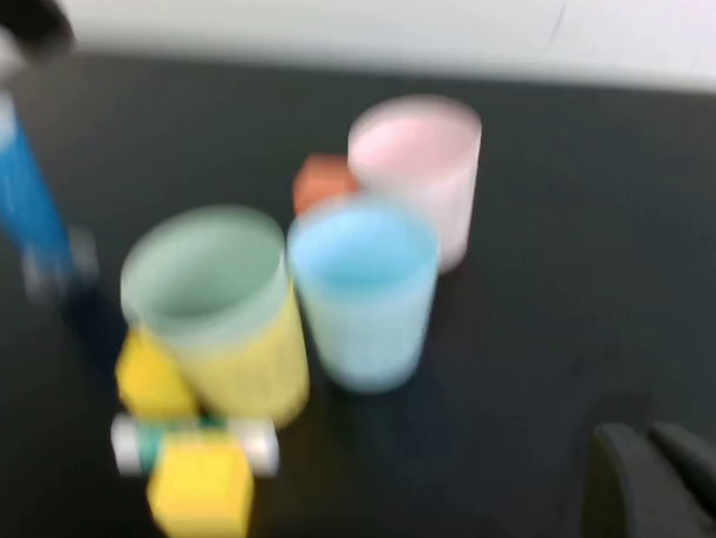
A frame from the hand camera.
Depth-wise, of the spot at (125, 179) and the spot at (346, 523), the nearer is the spot at (346, 523).
The distance separating the spot at (43, 380) and the spot at (65, 136) is roughly 26.1 cm.
The camera is separated from the spot at (43, 380) by 42.1 cm.
The spot at (705, 169) lies at roughly 48.6 cm from the camera.
Of the two, the spot at (65, 136) and the spot at (626, 229), the farther is the spot at (65, 136).
The direct distance between the spot at (346, 523) and the spot at (125, 179) works out to 33.5 cm.
From the spot at (626, 229) to the spot at (356, 505) it is 24.6 cm.
The spot at (356, 505) is at a depth of 34.5 cm.
